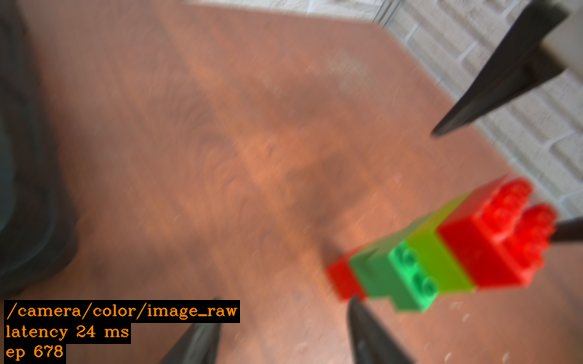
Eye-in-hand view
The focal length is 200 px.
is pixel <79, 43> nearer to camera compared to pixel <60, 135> No.
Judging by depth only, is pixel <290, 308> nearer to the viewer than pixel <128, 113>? Yes.
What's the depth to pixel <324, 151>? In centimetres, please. Roughly 27.1 centimeters.
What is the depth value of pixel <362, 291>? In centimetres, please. Roughly 16.2 centimeters.
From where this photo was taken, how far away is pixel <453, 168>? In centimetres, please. Roughly 36.3 centimeters.
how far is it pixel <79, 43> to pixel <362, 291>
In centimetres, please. Roughly 36.6 centimeters.
